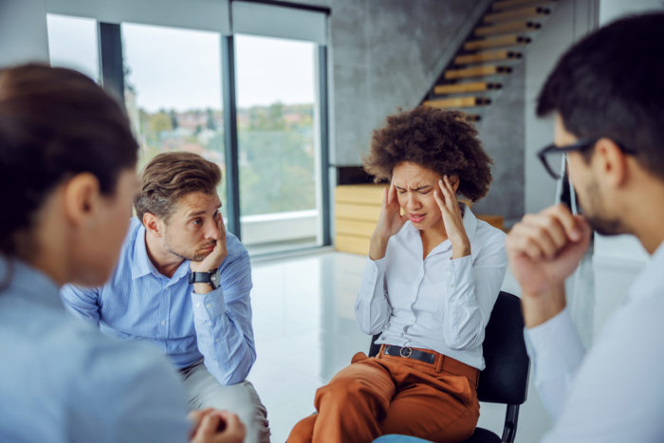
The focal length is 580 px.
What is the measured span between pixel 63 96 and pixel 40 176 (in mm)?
109

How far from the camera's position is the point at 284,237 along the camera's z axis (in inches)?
322

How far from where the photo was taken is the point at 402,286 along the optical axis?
80.4 inches

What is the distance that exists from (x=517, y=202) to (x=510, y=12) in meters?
3.03

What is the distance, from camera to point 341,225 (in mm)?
7625

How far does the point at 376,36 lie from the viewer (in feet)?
26.5

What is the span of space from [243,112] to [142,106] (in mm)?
1267

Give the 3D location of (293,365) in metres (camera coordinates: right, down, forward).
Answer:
(-0.24, 0.91, 3.66)

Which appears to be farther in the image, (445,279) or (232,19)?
(232,19)

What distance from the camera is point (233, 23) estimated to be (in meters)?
6.72

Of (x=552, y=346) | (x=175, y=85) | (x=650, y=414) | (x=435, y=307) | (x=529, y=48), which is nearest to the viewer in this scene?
(x=650, y=414)

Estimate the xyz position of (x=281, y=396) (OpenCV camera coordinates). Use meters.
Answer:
(-0.28, 0.97, 3.23)

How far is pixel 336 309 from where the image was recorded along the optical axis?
4887 mm

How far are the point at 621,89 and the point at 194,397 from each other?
1.58 metres

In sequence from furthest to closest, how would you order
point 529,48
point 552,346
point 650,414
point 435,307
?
point 529,48, point 435,307, point 552,346, point 650,414

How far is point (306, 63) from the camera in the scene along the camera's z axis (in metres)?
7.67

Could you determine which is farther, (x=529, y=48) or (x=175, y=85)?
(x=529, y=48)

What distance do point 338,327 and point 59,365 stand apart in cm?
378

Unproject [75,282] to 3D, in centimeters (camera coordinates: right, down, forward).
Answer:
(-36, 9, 82)

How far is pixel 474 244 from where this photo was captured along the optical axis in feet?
6.54

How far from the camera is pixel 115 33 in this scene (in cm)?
589

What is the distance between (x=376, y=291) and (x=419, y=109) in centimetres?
77

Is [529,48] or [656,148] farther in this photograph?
[529,48]
